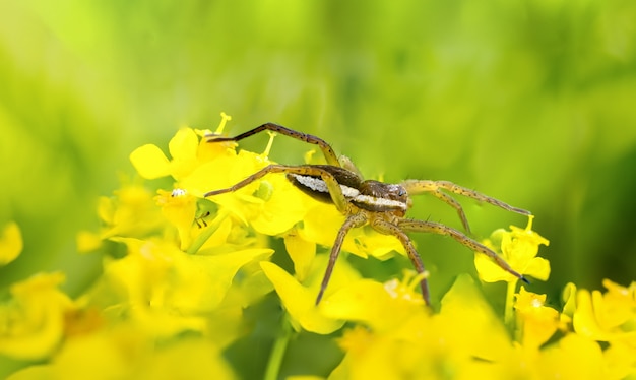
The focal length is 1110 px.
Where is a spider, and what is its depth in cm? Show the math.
Position in the image: (372, 202)
Opposite edges: (207, 141), (527, 281)
Apparent span = √((527 - 207)² + (281 - 141)²) = 349 px
Real span ≈ 3.2 cm
Distance from the camera = focal length × real span / apparent span = 1110 × 3.2 / 349 = 10.2 cm
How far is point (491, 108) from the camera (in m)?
0.116
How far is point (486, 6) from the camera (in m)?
0.115
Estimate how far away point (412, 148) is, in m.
0.115
